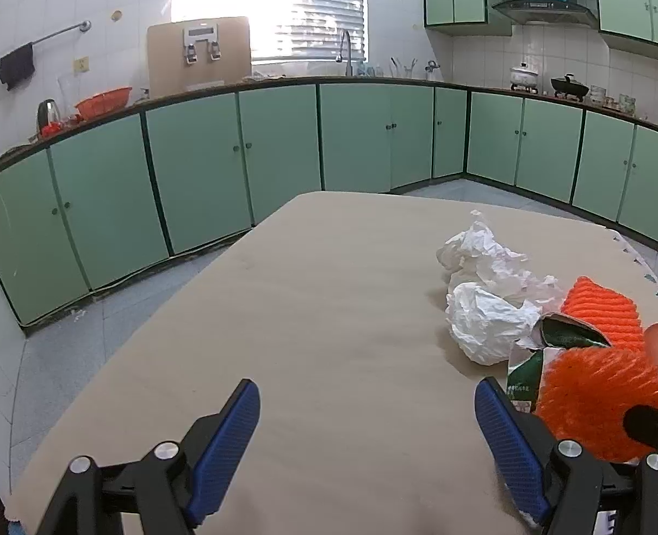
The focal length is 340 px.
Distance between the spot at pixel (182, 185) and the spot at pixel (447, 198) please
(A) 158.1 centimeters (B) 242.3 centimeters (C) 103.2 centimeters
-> A
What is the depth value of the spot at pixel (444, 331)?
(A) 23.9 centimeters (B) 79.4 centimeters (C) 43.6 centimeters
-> A
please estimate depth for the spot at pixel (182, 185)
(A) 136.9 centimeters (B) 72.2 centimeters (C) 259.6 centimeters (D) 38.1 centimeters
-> A
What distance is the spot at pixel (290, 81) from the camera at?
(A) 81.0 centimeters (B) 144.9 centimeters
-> B
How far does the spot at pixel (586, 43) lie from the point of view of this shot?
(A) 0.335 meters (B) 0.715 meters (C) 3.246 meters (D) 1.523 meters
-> D
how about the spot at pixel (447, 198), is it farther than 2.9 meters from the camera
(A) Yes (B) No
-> B
